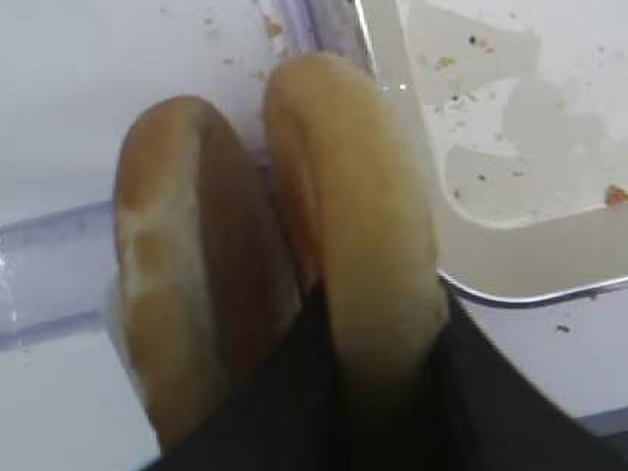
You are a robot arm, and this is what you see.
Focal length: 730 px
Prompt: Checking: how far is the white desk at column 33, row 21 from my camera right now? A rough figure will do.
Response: 0.18 m.

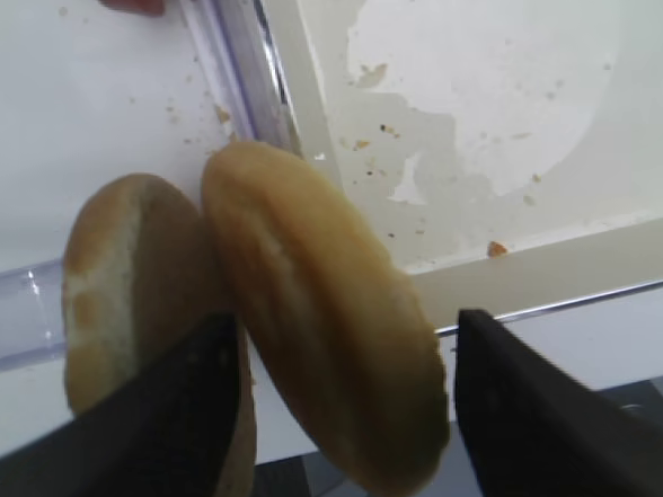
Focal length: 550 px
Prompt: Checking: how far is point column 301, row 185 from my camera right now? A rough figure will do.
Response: 0.11 m.

